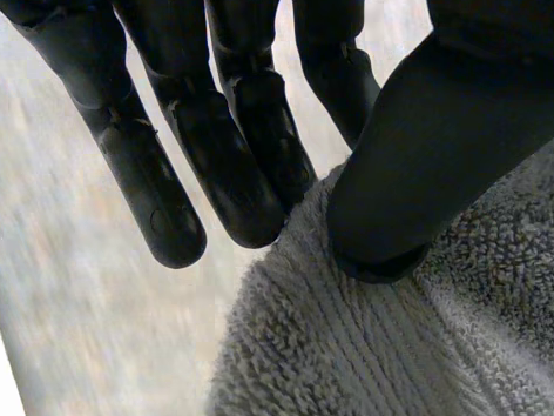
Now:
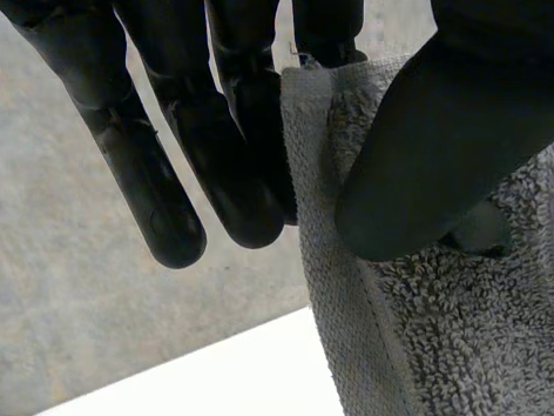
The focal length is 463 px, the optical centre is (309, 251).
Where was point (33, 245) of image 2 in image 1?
[111, 344]
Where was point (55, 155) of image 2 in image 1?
[138, 268]
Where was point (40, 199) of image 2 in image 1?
[122, 304]
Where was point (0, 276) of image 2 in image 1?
[82, 371]
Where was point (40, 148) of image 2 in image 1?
[126, 262]
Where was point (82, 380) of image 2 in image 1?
out of view
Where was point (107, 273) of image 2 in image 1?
[171, 372]
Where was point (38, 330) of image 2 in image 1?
out of view
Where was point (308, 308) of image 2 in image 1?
out of view
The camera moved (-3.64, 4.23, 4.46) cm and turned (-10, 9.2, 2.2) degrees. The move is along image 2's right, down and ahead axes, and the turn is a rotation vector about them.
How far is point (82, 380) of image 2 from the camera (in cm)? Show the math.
In image 1: out of view, so can't triangulate
Depth: about 62.8 cm
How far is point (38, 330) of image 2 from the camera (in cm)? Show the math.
In image 1: out of view, so can't triangulate
Depth: about 59.9 cm
